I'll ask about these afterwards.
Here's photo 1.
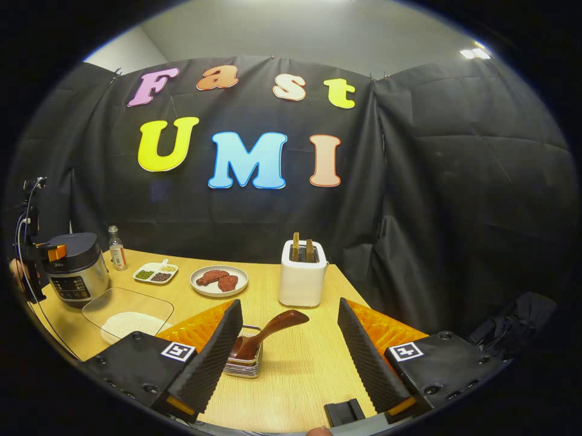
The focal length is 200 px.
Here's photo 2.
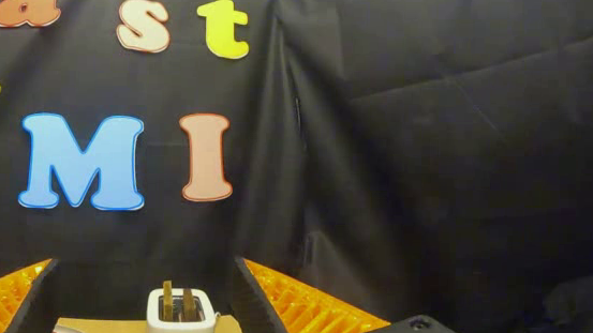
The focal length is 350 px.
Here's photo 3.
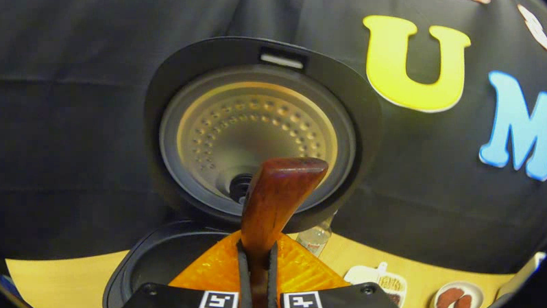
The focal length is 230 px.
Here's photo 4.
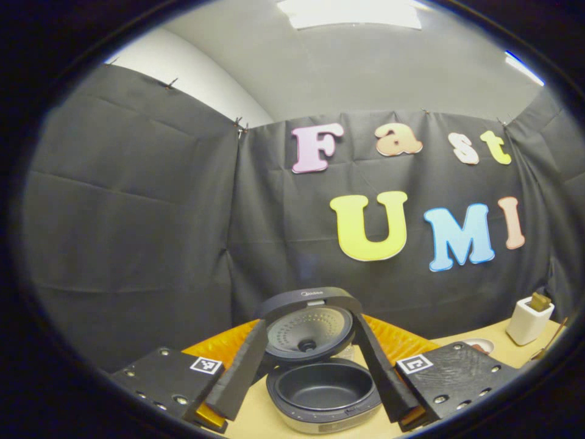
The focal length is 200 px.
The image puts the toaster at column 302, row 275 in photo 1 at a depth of 48.6 cm.
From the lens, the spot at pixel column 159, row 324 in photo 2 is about 51.7 cm away.
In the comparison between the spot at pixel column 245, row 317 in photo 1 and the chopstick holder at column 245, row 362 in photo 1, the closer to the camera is the chopstick holder at column 245, row 362 in photo 1.
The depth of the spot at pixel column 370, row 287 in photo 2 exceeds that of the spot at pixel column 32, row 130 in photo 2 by 19.2 cm.
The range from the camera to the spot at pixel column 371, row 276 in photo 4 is 73.2 cm.
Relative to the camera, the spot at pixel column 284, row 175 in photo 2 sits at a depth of 118.4 cm.
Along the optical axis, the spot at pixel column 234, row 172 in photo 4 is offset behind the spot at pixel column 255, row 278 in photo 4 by 27.4 cm.
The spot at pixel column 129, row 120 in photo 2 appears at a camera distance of 93.4 cm.
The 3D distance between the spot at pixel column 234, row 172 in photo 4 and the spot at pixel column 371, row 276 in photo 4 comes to 102.1 cm.
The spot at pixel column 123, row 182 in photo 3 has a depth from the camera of 60.9 cm.
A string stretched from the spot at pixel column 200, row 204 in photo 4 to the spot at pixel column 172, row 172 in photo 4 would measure 23.3 cm.
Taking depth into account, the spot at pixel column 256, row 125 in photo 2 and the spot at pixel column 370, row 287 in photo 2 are 72.3 cm apart.
